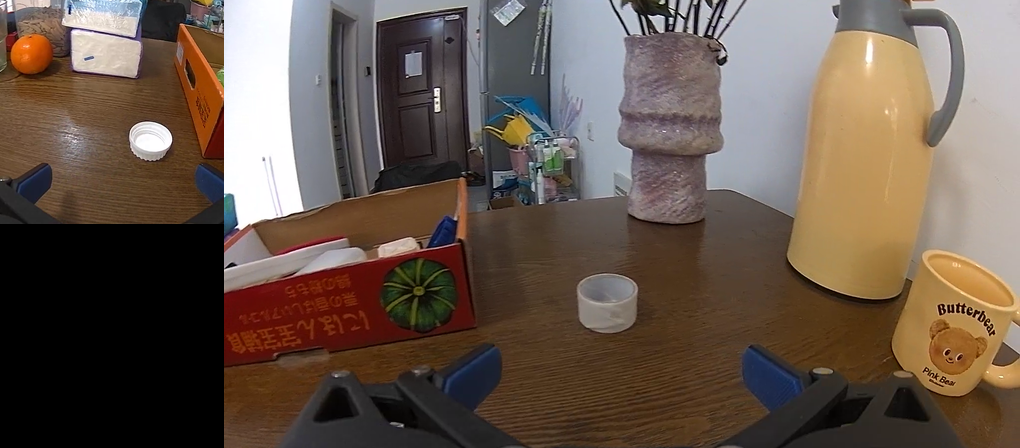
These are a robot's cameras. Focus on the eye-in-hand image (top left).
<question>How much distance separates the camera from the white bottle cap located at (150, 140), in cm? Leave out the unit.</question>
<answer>21.2</answer>
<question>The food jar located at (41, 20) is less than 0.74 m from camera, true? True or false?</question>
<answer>True</answer>
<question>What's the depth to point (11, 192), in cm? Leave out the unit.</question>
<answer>8.1</answer>
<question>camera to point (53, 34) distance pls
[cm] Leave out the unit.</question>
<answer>34.5</answer>
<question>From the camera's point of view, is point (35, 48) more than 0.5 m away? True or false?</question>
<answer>False</answer>
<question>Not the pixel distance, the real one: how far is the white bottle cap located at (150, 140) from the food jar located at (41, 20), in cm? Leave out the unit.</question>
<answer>26.2</answer>
